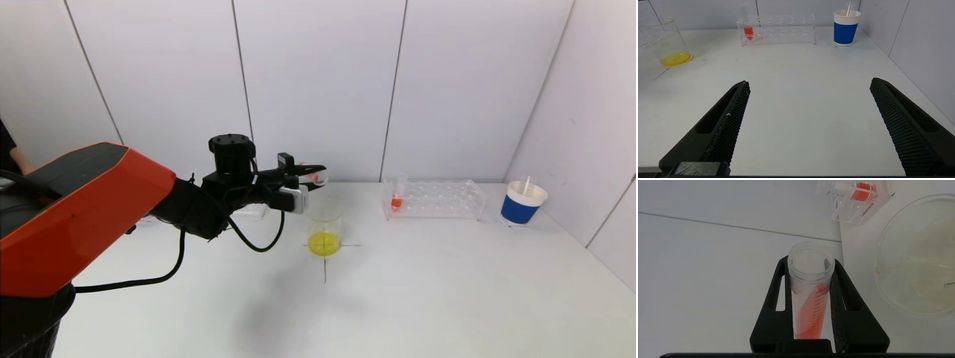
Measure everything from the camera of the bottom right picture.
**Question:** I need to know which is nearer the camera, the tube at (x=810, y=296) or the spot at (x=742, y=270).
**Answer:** tube at (x=810, y=296)

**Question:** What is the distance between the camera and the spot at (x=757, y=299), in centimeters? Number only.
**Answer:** 34.6

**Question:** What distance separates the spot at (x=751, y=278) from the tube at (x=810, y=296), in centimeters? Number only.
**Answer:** 26.7

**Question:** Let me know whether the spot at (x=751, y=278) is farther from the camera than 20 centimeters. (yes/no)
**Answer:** Yes.

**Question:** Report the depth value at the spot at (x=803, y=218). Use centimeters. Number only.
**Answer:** 44.8

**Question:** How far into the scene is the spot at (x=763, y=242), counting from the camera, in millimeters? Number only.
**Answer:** 395

